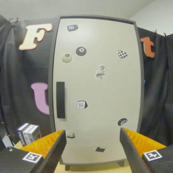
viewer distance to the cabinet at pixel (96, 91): 380 millimetres.
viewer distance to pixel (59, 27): 377 millimetres.
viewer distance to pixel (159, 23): 1024 millimetres.
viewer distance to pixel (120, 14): 1786 millimetres.
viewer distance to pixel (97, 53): 378 millimetres.
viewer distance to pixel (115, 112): 386 millimetres.
